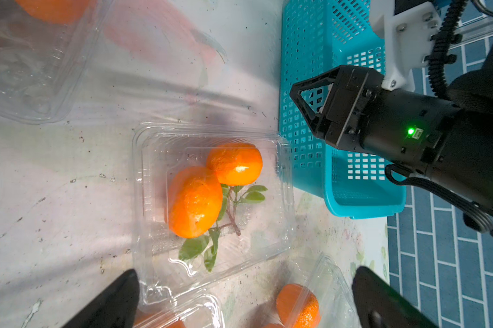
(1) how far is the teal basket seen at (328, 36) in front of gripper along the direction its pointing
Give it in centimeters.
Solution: 23.8
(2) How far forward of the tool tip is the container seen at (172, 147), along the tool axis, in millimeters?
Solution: 150
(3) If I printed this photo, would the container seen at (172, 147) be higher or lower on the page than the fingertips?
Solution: higher
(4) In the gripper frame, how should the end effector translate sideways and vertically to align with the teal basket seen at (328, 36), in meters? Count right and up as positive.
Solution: [0.102, 0.080]
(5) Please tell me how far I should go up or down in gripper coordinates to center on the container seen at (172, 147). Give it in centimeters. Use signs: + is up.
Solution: -2.0
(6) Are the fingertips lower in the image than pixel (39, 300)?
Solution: no
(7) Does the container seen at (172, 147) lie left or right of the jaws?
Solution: left
